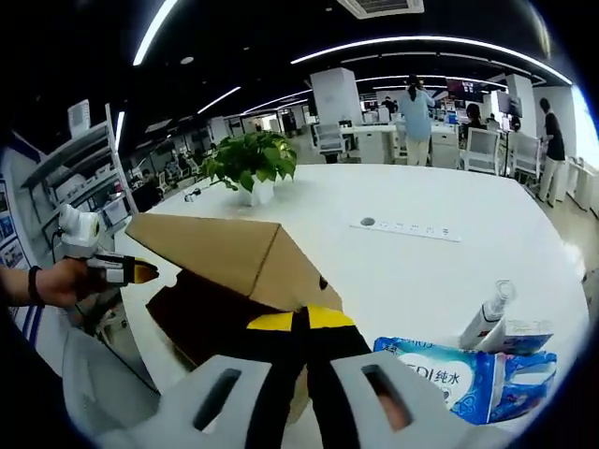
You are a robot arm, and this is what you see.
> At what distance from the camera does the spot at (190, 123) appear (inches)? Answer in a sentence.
The spot at (190, 123) has a depth from the camera of 197.3 in.
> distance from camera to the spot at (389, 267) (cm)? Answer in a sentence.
From the lens, the spot at (389, 267) is about 34.8 cm away.
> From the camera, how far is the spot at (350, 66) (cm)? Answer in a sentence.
The estimated depth of the spot at (350, 66) from the camera is 416.0 cm.
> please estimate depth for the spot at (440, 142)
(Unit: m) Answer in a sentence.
The camera sees the spot at (440, 142) at a depth of 2.027 m.
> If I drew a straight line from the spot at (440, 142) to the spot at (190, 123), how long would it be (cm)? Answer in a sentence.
The spot at (190, 123) lies at a distance from the spot at (440, 142) of about 647.4 cm.
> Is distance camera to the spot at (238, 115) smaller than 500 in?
yes
